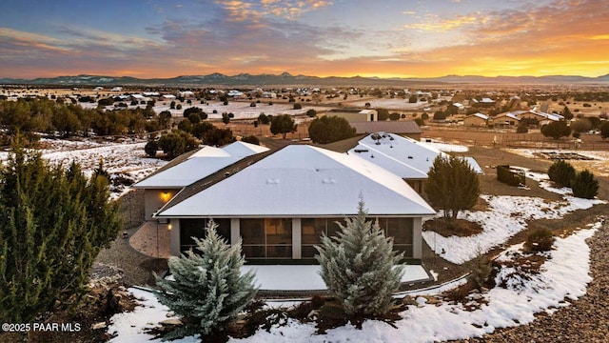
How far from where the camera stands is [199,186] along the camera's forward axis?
21.9 m

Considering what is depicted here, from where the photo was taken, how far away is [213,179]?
22.4 metres

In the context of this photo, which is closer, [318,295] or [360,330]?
[360,330]

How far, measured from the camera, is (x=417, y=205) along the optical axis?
18453 mm

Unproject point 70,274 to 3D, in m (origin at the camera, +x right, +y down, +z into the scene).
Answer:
(-5.84, 2.58, 11.60)

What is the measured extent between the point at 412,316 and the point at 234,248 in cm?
529

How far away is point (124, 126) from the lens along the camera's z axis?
57719 millimetres

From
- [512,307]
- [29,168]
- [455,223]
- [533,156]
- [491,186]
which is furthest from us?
[533,156]

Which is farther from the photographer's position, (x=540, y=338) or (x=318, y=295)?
(x=318, y=295)

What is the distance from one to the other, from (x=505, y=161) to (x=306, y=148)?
30.7m

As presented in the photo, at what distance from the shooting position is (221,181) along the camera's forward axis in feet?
66.3

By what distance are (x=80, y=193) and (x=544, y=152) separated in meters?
52.8

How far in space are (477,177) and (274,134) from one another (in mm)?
41191

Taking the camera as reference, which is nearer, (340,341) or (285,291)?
(340,341)

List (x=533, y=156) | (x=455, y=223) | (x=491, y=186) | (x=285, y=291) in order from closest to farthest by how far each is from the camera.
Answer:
(x=285, y=291) → (x=455, y=223) → (x=491, y=186) → (x=533, y=156)

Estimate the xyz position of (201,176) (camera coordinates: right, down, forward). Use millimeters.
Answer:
(-5538, 281, 24875)

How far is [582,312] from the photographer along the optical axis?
13.1 m

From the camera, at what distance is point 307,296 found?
51.0 ft

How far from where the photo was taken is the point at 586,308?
13.4 meters

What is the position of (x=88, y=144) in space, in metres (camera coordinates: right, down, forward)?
(-23.09, -2.89, 49.47)

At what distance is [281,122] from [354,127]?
1104 cm

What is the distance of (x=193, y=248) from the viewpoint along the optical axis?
18.6 m

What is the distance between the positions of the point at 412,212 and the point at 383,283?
6.53 meters
